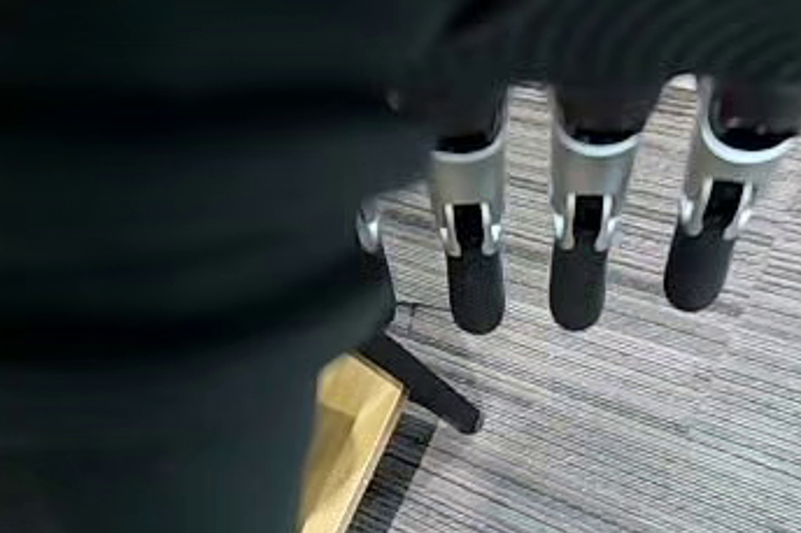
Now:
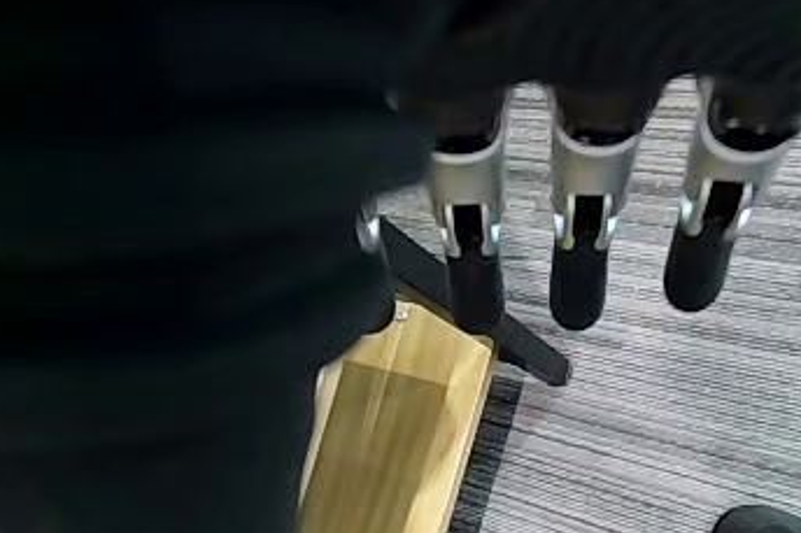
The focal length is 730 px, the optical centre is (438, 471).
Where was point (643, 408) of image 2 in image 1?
[542, 466]
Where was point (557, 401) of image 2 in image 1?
[465, 448]
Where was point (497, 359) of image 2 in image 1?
[410, 401]
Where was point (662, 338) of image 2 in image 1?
[567, 404]
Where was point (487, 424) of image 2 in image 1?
[395, 461]
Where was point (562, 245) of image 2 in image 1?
on the gripper
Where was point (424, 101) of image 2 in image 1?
on the gripper
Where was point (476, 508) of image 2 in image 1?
out of view
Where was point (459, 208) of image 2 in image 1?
on the gripper
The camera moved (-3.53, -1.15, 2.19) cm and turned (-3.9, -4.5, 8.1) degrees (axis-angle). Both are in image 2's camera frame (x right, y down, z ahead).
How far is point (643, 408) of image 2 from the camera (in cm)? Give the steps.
In image 1: (542, 466)
Lens distortion: small
Corrected for the turn = (542, 466) rotated by (3.9, 4.5, -8.1) degrees = (596, 397)
Disparity in x = 596 − 643 = -47 px
Pixels from centre = 596 − 438 = 158 px
Depth = (focal length × move right − pixels from centre × move ahead) / disparity = (730 × (-3.53) − 158 × 2.19) / (-47) = (-2576.9 − 346.02) / (-47) = -2922.92 / (-47) = 62.2 cm
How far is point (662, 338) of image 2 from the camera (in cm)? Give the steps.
In image 1: (567, 404)
Lens distortion: small
Corrected for the turn = (567, 404) rotated by (3.9, 4.5, -8.1) degrees = (614, 330)
Disparity in x = 614 − 662 = -48 px
Pixels from centre = 614 − 438 = 176 px
Depth = (focal length × move right − pixels from centre × move ahead) / disparity = (730 × (-3.53) − 176 × 2.19) / (-48) = (-2576.9 − 385.44) / (-48) = -2962.34 / (-48) = 61.7 cm
